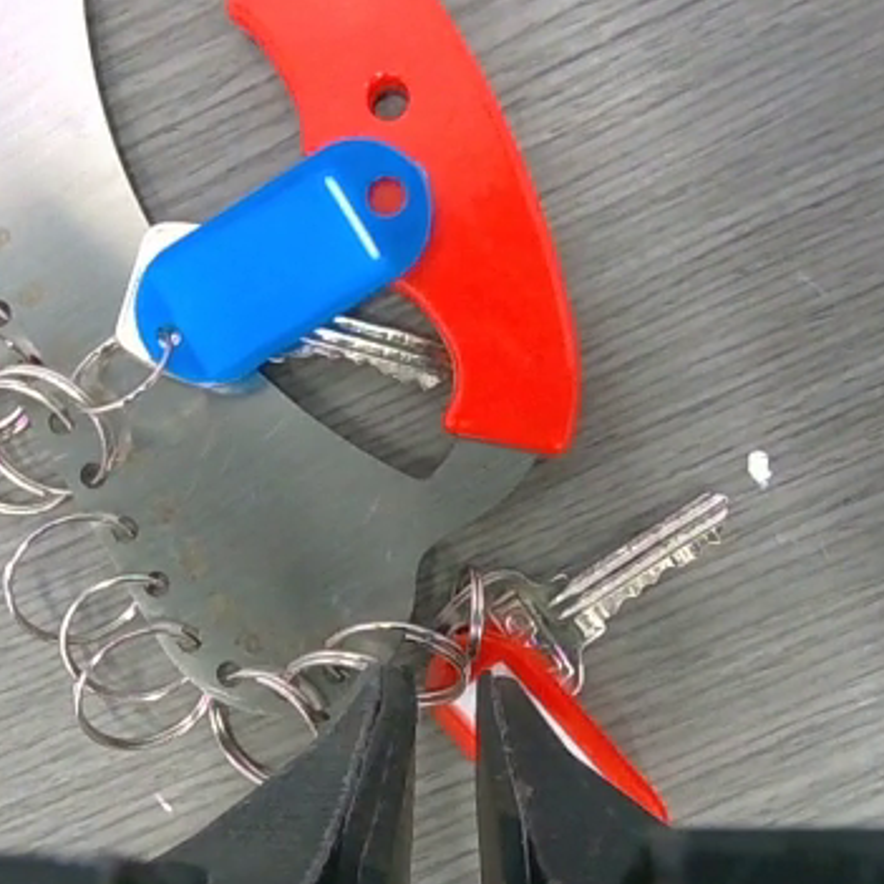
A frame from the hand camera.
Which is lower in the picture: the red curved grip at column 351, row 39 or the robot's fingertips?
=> The robot's fingertips
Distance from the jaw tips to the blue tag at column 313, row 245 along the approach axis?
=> About 5.0cm
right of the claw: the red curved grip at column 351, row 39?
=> No
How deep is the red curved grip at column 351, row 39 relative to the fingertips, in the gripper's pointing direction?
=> About 7.7cm
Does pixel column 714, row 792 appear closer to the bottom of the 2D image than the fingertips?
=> Yes
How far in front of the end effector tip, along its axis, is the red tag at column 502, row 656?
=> About 0.8cm
